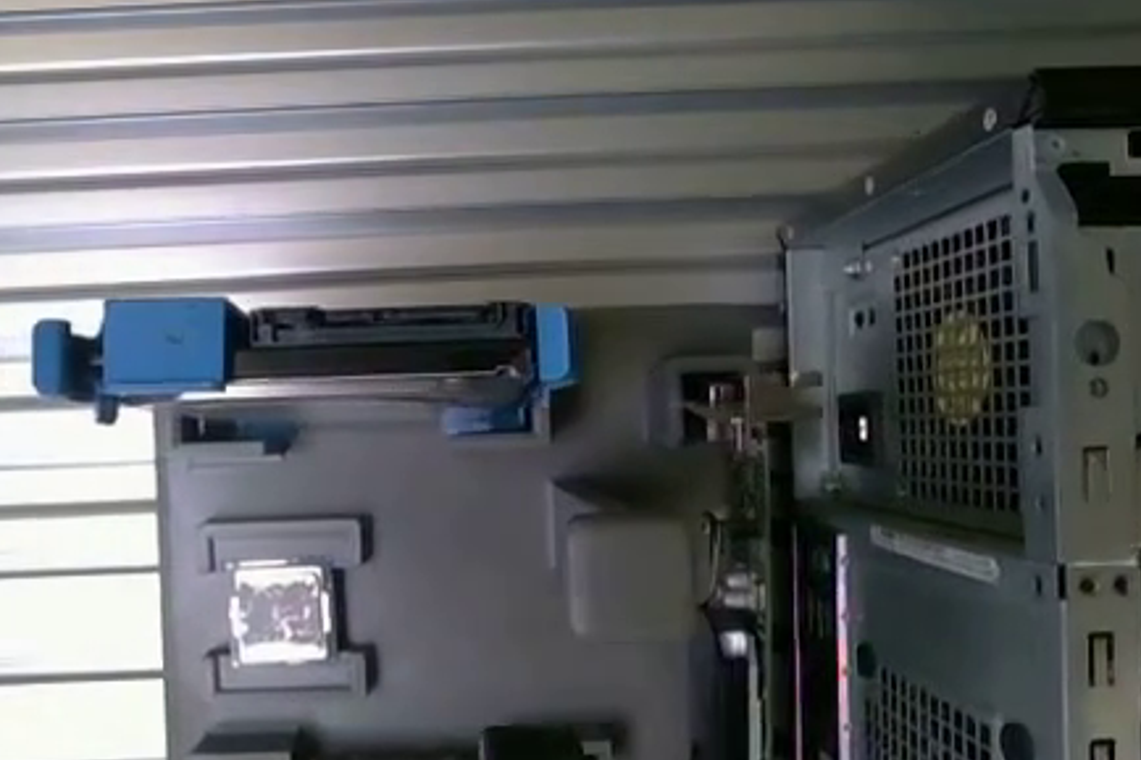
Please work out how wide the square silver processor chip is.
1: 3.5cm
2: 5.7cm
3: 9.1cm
1
